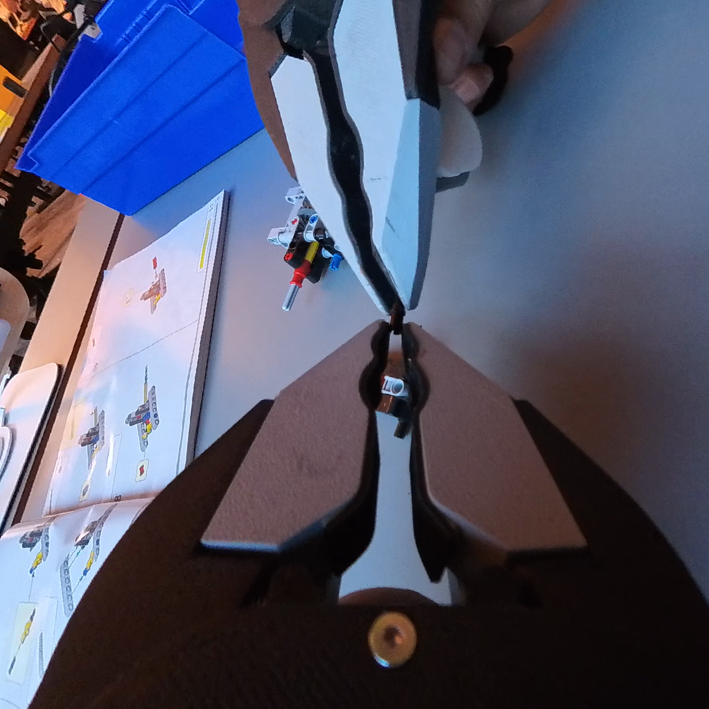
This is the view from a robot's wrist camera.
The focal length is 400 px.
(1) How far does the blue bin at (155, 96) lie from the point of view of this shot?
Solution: 353 millimetres.
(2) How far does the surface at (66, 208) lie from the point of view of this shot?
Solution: 3680 millimetres.
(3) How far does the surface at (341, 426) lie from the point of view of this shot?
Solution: 88 millimetres.
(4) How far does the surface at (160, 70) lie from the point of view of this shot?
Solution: 331 millimetres.
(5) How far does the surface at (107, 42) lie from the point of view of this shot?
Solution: 521 millimetres.
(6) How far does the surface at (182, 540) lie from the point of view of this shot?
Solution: 68 millimetres.
